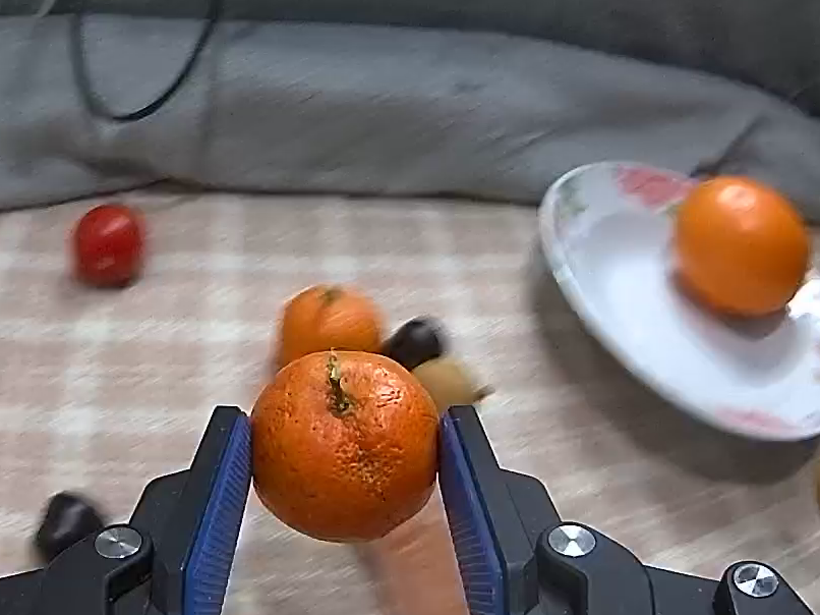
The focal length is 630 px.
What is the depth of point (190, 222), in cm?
27.3
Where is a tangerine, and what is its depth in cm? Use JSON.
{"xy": [343, 429], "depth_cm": 11.4}
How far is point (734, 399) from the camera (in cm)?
23.3
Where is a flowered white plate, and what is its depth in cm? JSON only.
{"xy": [777, 378], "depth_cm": 24.4}
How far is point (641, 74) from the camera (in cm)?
33.5
